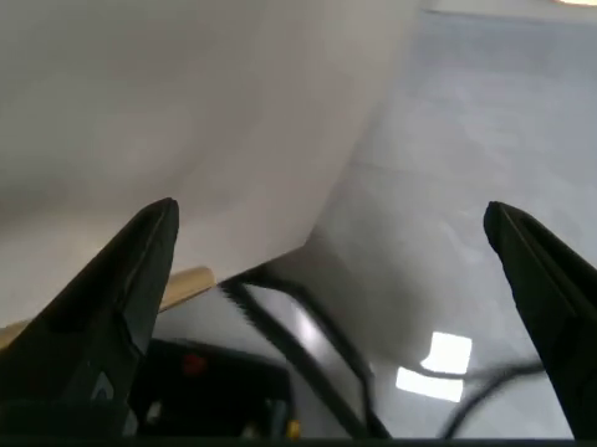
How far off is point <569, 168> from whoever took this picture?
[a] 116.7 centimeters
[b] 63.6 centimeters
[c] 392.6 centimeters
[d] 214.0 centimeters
b
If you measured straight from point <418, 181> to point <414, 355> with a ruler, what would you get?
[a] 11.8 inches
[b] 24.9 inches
a
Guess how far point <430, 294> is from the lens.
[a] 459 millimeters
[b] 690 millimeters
b
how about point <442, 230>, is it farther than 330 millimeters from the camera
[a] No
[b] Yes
b
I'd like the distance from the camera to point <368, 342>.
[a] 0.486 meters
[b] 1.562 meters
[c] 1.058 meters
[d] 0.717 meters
d
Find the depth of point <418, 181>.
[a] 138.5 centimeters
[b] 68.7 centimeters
b
